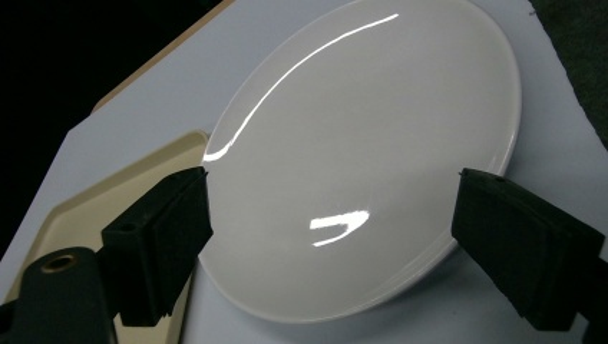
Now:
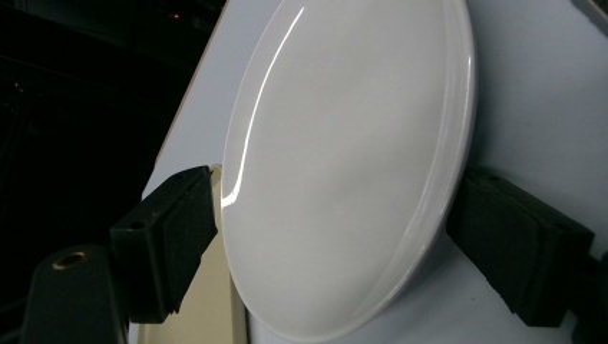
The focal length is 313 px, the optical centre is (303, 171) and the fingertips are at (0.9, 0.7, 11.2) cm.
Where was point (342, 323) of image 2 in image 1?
[331, 311]
